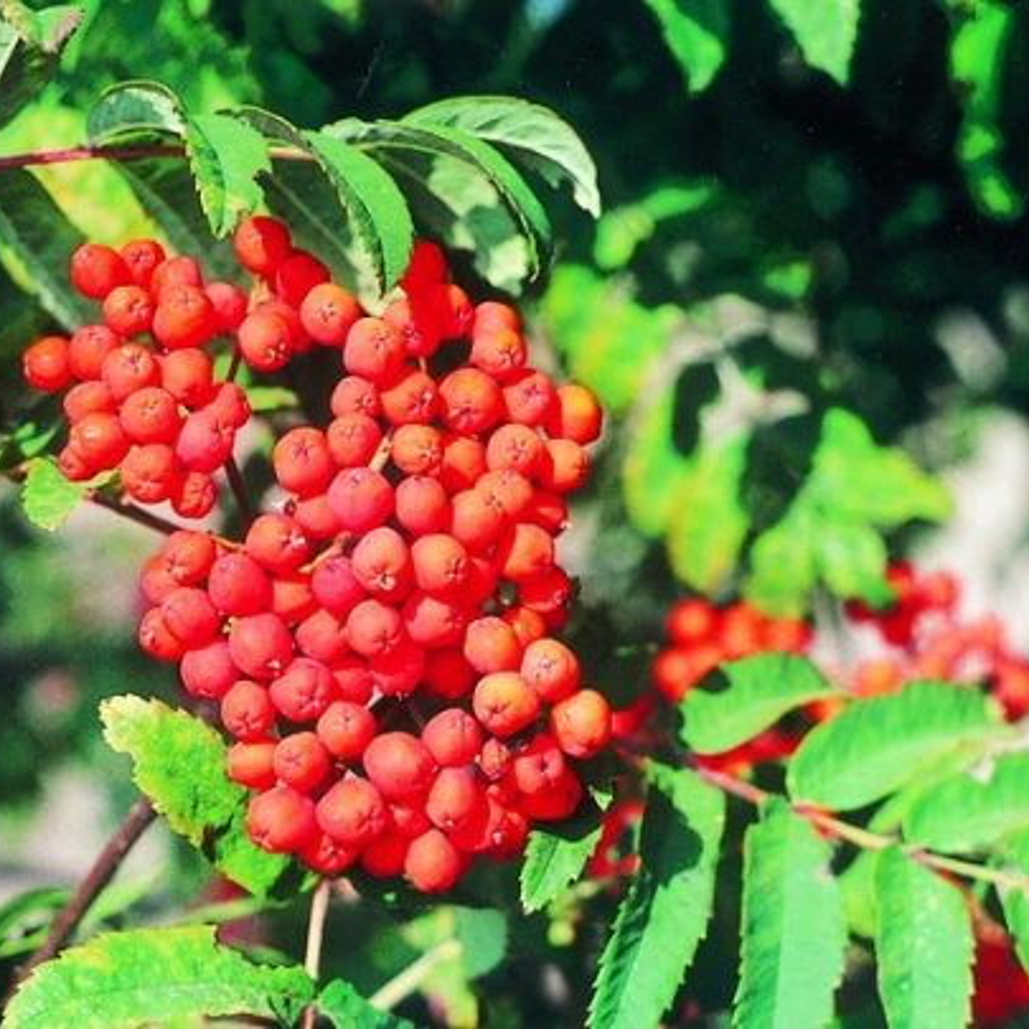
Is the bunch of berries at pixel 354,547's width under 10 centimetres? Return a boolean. true
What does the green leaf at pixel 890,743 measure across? I'd say 1.5 centimetres.
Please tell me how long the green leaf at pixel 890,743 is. Looks like 3.4 centimetres.
